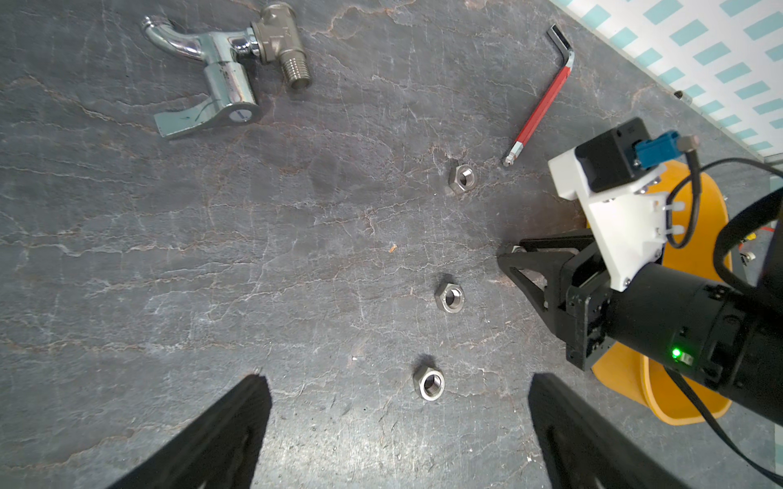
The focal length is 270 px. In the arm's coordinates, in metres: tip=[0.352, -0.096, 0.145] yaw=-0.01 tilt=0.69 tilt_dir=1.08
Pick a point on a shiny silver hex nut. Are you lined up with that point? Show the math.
Shiny silver hex nut: at (463, 175)
Where the gripper would land, going straight down: (333, 328)
Error right in the picture ~ 0.120 m
Error up in the picture ~ 0.129 m
Picture right, in the arm's axes = (cos(yaw), sin(yaw)) = (cos(-0.01), sin(-0.01)) = (1.000, -0.010)
Picture up, in the arm's axes = (-sin(yaw), cos(yaw)) = (0.010, 1.000)
Move = error right * picture right + error up * picture up = 0.120 * (1.000, -0.010) + 0.129 * (0.010, 1.000) = (0.121, 0.128) m
Goal = tip + move = (0.352, -0.096) + (0.121, 0.128) = (0.473, 0.032) m
Distance to move = sqrt(0.121**2 + 0.128**2) = 0.176 m
Lined up (within 0.02 m)? 0.176 >= 0.02, so no
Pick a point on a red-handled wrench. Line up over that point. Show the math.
Red-handled wrench: at (553, 33)
Where the gripper would land, going straight down: (333, 328)
Error right in the picture ~ 0.249 m
Error up in the picture ~ 0.311 m
Picture right, in the arm's axes = (cos(yaw), sin(yaw)) = (cos(-0.01), sin(-0.01)) = (1.000, -0.010)
Picture up, in the arm's axes = (-sin(yaw), cos(yaw)) = (0.010, 1.000)
Move = error right * picture right + error up * picture up = 0.249 * (1.000, -0.010) + 0.311 * (0.010, 1.000) = (0.252, 0.309) m
Goal = tip + move = (0.352, -0.096) + (0.252, 0.309) = (0.604, 0.213) m
Distance to move = sqrt(0.252**2 + 0.309**2) = 0.399 m
Lined up before the move (within 0.02 m)? 0.399 >= 0.02, so no
